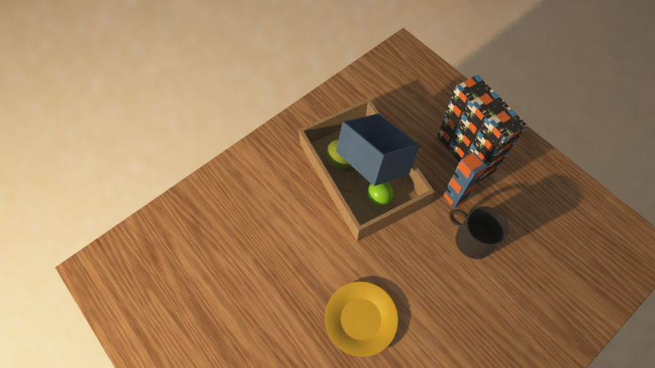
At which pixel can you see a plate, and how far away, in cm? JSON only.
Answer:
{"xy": [361, 319], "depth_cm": 98.3}

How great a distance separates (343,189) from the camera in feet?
3.683

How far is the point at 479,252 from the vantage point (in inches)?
39.34

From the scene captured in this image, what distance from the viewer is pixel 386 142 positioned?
1.085 m

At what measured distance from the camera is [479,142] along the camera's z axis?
1.030 m

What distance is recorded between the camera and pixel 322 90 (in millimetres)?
1261

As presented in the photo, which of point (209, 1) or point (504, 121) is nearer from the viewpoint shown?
point (504, 121)

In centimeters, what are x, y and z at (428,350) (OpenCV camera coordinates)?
(21.2, 35.3, 95.7)

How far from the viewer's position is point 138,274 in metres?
1.038

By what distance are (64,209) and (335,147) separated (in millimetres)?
1326

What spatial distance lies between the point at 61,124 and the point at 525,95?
2.084 meters

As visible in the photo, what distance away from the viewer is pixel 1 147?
6.452 feet

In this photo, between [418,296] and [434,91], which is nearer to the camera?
[418,296]

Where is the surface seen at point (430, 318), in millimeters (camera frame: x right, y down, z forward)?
(225, 293, 986)

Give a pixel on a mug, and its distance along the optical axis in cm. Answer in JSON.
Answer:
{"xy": [482, 228], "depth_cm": 107.1}

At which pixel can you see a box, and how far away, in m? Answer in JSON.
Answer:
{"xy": [479, 125], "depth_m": 0.995}

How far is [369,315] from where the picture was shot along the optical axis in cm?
98.6

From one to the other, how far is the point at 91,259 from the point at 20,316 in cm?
87.6

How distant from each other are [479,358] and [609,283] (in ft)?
1.145

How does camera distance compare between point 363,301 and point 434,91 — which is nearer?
point 363,301
